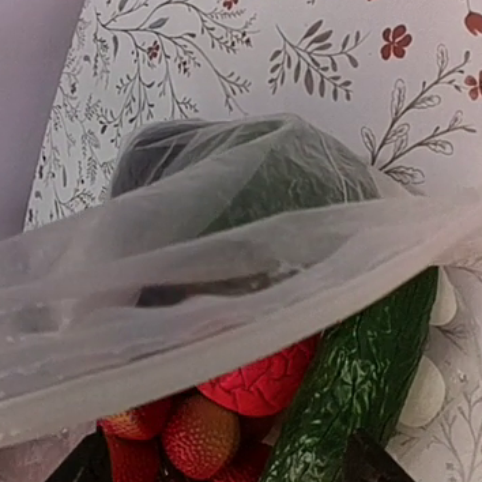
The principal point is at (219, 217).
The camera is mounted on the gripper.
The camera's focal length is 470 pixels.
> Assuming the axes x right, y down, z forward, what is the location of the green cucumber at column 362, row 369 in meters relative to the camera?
(0.049, 0.052, 0.147)
